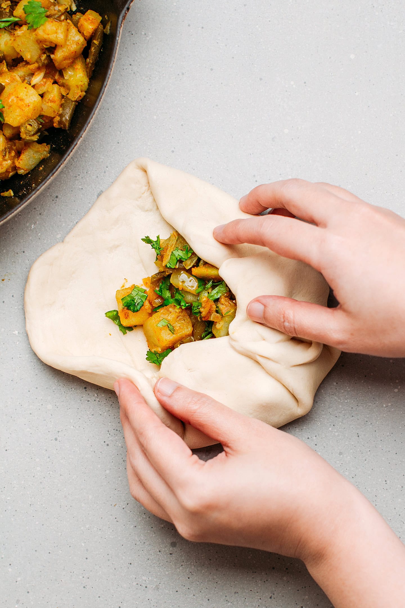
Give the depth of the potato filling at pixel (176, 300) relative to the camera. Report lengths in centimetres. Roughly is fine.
35 centimetres
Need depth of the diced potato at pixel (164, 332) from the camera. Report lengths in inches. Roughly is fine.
13 inches
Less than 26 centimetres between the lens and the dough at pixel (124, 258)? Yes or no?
no
